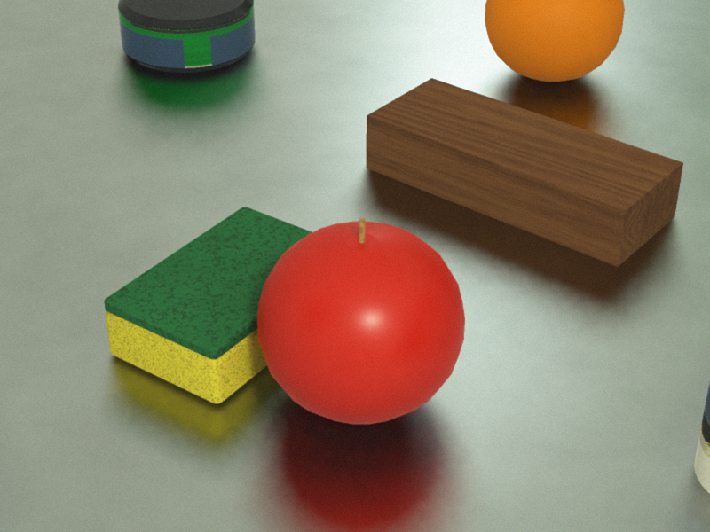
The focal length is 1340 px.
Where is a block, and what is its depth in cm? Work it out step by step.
Position in the image: (524, 168)
Opposite edges: (367, 117), (669, 221)
Apparent size = sqrt((669 - 367)^2 + (221 - 117)^2) = 319 px
Physical size ≈ 16.6 cm
Depth = focal length * physical size / apparent size = 1340 * 16.6 / 319 = 69.7 cm
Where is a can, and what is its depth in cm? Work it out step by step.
Position in the image: (186, 33)
Opposite edges: (121, 36), (254, 36)
Apparent size = 254 - 121 = 133 px
Physical size ≈ 8.3 cm
Depth = focal length * physical size / apparent size = 1340 * 8.3 / 133 = 83.6 cm
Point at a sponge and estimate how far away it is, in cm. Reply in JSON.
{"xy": [202, 307], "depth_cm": 56.6}
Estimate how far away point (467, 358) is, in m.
0.587
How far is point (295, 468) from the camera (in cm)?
52.7
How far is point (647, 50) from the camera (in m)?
0.857
